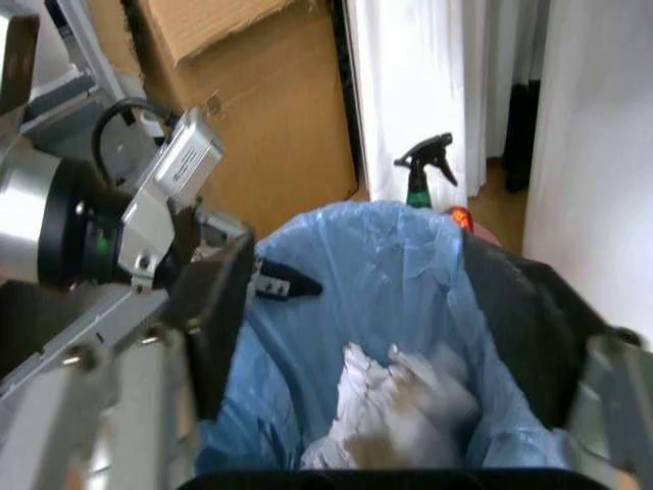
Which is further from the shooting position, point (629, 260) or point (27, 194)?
point (629, 260)

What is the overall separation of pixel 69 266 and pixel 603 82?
18.85 inches

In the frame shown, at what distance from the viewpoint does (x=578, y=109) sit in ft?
1.23

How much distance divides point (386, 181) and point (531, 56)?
0.50 m

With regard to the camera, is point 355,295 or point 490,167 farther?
point 490,167

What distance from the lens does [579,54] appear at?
0.36 meters

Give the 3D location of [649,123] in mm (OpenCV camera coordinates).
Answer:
(310, -88, 310)

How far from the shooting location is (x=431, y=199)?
0.63m

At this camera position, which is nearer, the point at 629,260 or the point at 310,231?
the point at 310,231

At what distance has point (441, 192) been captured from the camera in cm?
61.6

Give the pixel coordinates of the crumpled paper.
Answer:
[394,407]

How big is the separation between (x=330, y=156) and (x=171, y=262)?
612 mm

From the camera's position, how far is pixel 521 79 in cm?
82.3

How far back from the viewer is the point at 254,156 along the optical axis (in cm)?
67.5

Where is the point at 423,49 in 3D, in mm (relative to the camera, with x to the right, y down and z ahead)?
(163, -242, 534)

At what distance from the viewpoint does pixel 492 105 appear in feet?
2.31

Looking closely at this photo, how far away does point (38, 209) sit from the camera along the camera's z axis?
0.572 feet

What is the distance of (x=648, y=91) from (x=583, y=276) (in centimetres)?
19.6
